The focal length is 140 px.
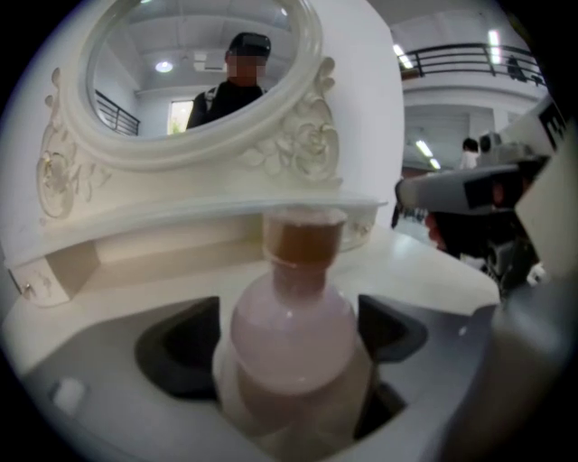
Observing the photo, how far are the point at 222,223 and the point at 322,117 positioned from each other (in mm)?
290

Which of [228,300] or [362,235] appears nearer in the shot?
[228,300]

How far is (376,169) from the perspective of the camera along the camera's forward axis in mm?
420

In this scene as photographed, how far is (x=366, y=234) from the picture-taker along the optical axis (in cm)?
23.4

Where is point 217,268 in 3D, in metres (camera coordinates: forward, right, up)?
(0.169, -0.099, -0.051)

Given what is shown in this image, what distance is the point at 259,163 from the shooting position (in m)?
0.218

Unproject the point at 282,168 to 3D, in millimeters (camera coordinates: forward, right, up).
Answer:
(238, -14, 116)

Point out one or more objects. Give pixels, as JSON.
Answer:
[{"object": "small pale pink bottle", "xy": [293, 335]}]

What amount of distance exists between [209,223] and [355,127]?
1.432ft

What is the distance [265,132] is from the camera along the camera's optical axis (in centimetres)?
19.7

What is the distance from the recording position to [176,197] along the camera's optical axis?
17.5 centimetres

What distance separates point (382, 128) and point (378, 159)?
0.124m

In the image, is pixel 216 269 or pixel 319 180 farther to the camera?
pixel 319 180

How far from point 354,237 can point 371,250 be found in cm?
4.9

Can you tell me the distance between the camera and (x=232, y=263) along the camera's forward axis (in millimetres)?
182

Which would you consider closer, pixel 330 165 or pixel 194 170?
pixel 194 170

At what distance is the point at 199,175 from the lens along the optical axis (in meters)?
0.181

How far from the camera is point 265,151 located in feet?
0.699
